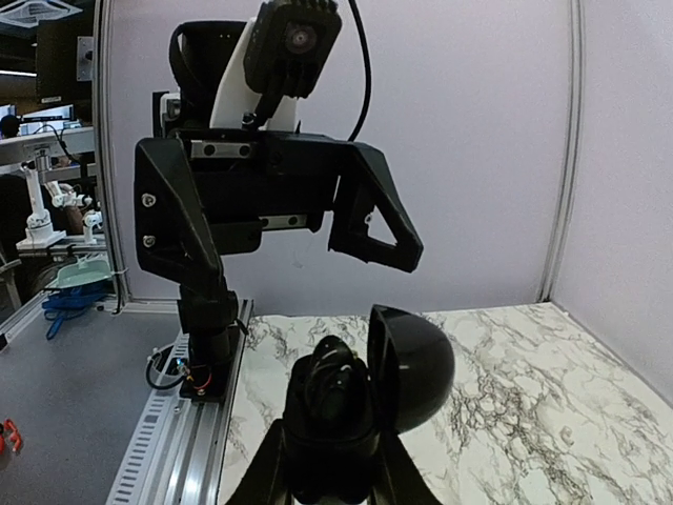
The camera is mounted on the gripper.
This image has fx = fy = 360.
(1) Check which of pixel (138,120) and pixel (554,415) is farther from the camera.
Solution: pixel (138,120)
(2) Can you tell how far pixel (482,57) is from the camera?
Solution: 0.64 meters
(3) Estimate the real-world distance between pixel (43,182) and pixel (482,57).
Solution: 1.03 meters
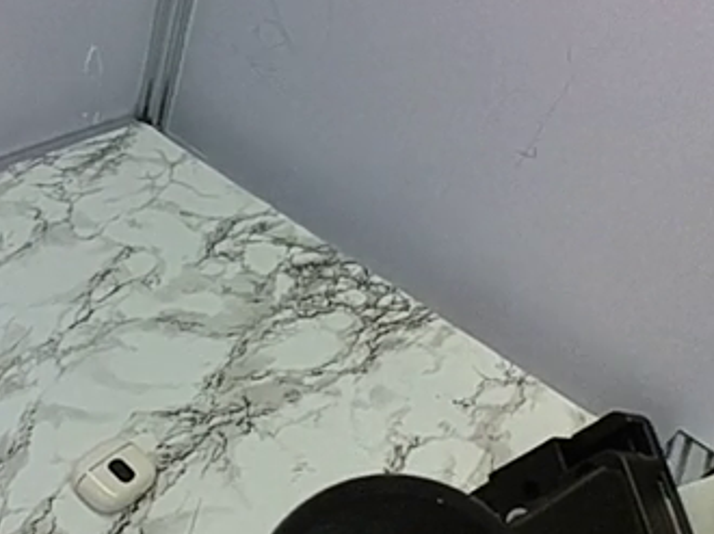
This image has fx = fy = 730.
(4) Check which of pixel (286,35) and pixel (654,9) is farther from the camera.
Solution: pixel (286,35)
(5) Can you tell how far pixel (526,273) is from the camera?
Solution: 0.73 meters
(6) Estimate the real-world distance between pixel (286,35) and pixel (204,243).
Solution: 0.25 meters
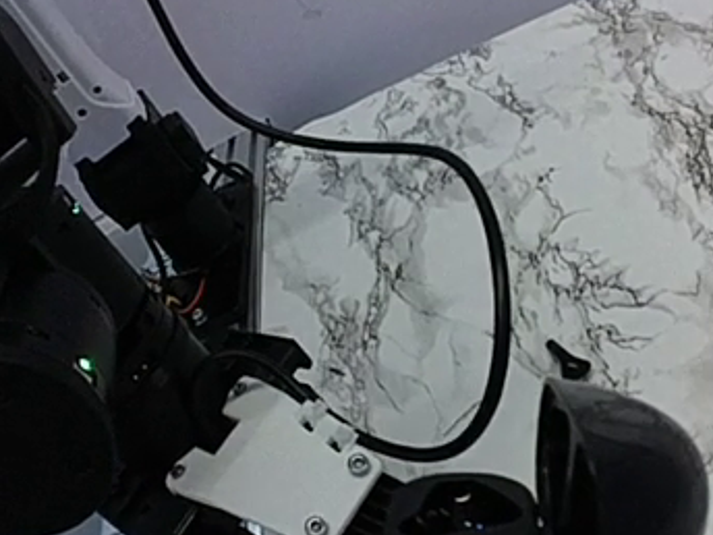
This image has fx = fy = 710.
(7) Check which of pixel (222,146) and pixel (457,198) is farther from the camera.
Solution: pixel (222,146)
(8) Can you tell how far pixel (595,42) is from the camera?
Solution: 0.56 meters
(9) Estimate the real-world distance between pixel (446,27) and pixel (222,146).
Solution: 0.27 meters
